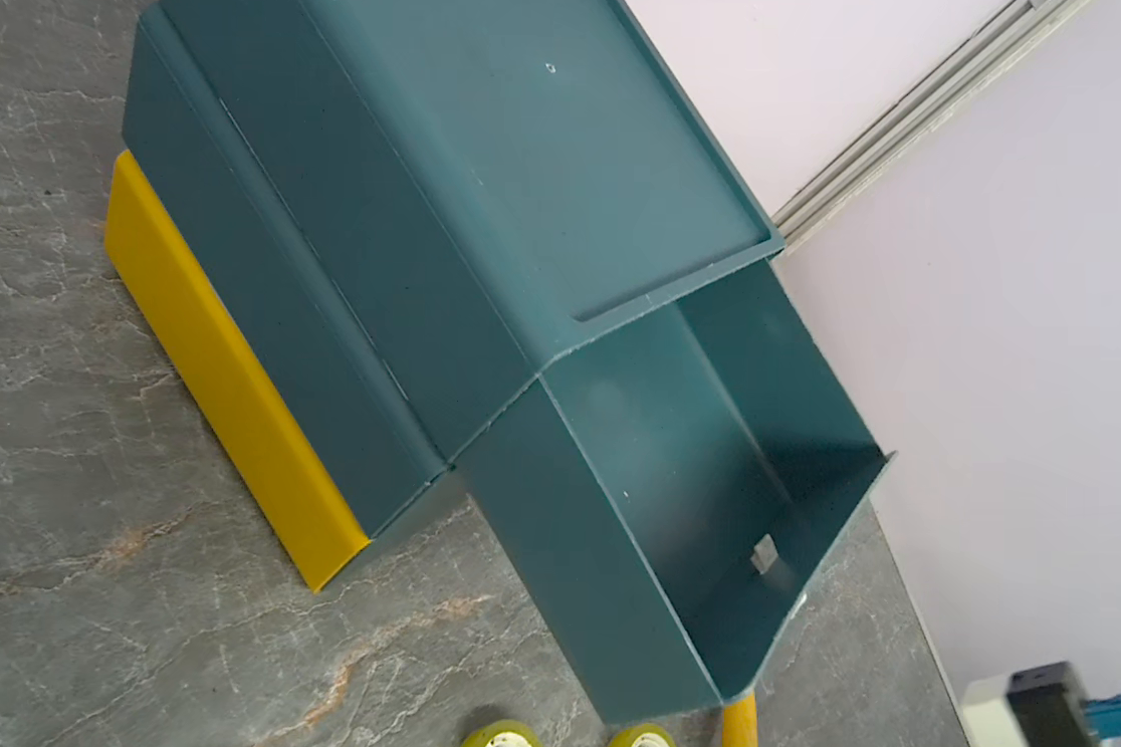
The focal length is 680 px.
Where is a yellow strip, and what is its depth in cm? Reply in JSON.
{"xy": [240, 403], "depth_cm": 31.3}
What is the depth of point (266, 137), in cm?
23.7
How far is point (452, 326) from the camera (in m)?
0.22
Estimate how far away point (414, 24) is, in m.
0.22
